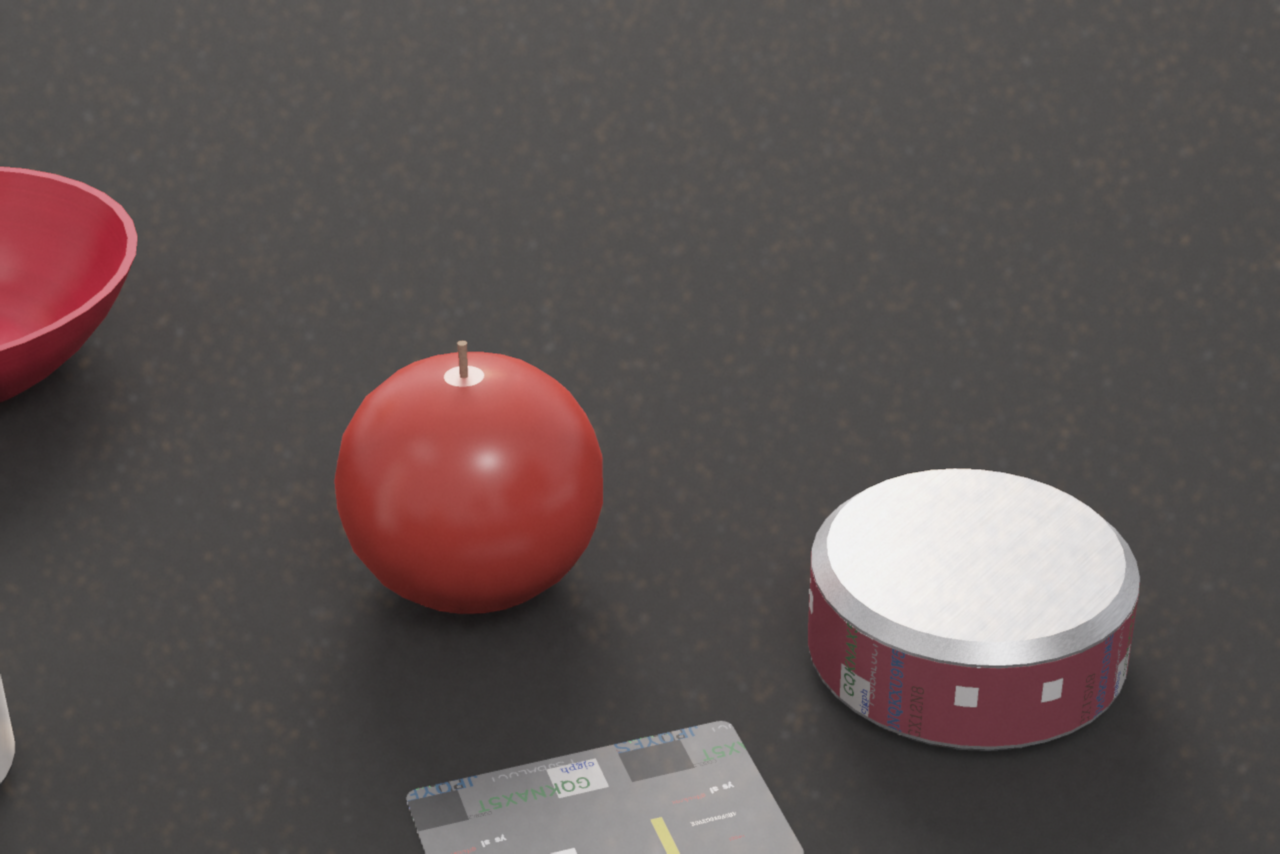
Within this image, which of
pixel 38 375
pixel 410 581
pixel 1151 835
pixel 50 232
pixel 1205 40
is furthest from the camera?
pixel 1205 40

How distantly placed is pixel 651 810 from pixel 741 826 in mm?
23

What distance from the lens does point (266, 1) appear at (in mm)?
989

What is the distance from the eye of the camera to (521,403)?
1.861ft

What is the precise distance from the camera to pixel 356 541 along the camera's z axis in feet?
1.885

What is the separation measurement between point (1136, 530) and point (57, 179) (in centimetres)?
38.1

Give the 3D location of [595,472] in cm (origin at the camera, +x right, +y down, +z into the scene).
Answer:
(-1.2, 1.2, 58.0)

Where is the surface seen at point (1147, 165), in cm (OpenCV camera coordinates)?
(19.7, -10.2, 83.6)

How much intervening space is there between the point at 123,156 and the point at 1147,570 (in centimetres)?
44.6

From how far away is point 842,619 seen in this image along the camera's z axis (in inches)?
21.42

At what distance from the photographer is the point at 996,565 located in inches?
21.83

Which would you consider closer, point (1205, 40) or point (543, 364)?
point (543, 364)

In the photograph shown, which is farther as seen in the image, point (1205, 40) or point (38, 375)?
point (1205, 40)

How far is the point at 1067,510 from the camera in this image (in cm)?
57.5

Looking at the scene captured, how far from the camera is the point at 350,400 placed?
2.271ft

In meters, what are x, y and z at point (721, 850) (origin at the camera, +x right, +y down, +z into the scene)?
(0.020, 0.102, 0.515)

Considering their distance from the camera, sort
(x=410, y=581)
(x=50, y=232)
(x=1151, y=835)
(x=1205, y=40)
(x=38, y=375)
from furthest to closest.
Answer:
1. (x=1205, y=40)
2. (x=50, y=232)
3. (x=38, y=375)
4. (x=410, y=581)
5. (x=1151, y=835)

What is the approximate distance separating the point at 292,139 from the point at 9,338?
0.181 m

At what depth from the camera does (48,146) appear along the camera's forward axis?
2.811 feet

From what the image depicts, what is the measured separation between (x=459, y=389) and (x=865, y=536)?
0.114 m

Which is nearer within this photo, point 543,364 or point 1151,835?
point 1151,835

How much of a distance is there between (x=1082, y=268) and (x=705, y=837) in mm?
323

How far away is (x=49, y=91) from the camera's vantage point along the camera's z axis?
903 mm
